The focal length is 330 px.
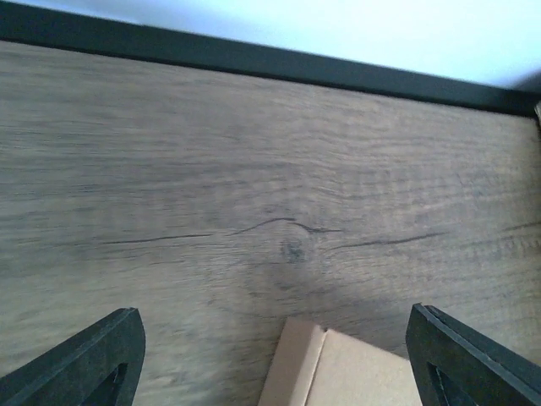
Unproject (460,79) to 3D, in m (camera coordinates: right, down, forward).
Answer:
(0.146, -0.099, 0.257)

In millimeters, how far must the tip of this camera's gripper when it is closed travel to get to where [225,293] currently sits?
56

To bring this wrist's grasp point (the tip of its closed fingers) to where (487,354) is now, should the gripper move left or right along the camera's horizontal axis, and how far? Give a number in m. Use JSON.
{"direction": "right", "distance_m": 0.041}

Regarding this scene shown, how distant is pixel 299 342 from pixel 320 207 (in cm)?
6.8

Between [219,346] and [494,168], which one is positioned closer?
[219,346]

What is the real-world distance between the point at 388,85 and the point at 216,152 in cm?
13.2

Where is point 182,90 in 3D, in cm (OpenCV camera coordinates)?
(-4.4, -5.6, 15.9)

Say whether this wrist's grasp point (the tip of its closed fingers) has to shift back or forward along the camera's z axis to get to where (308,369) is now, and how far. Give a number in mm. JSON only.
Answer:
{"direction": "forward", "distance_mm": 27}

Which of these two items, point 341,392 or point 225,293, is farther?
point 225,293

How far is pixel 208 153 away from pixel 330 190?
66 millimetres

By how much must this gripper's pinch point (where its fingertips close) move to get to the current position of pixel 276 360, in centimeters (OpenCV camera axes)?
(0.1, 3.3, 4.9)

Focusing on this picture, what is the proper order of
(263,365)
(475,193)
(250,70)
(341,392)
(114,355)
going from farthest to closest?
(475,193) → (250,70) → (263,365) → (341,392) → (114,355)

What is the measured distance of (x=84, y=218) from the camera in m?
0.133

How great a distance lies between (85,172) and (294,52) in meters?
0.137

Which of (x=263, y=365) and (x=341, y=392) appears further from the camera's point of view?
(x=263, y=365)

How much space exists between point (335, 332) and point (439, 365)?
0.178ft

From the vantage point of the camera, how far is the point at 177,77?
6.29 inches

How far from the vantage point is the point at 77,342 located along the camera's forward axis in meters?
0.072

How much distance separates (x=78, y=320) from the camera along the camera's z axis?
125 mm

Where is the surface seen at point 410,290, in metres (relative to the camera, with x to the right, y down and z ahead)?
(0.075, 0.046, 0.181)

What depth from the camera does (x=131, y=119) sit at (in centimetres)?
14.8

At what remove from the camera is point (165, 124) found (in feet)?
0.502

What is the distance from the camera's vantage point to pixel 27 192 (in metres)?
0.128

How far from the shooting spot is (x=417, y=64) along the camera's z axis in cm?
23.6

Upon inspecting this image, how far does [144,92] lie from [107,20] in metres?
0.046

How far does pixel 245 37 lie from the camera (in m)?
0.190

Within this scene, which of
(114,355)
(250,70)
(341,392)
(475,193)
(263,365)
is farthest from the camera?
(475,193)
